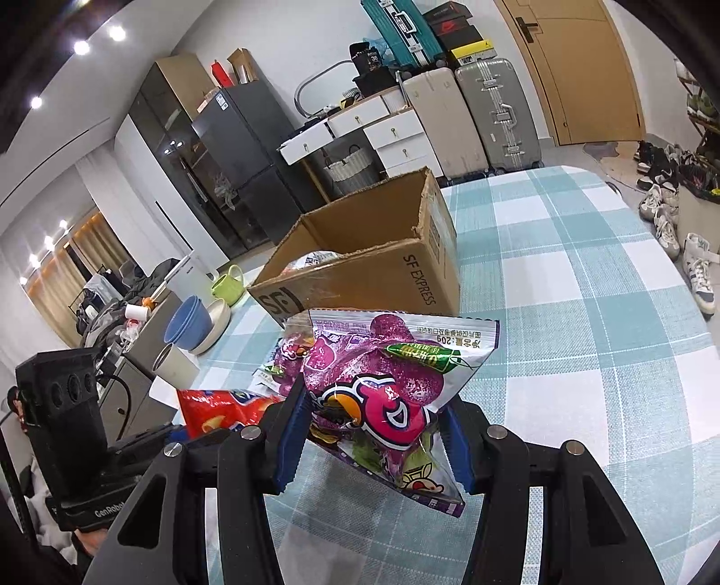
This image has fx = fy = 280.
purple packet visible? Write 1 for yes and 0 for no.
Answer: 1
Could you work out the distance between the spot at (349,217) and the spot at (339,414) (cm)?
Answer: Approx. 30.9 cm
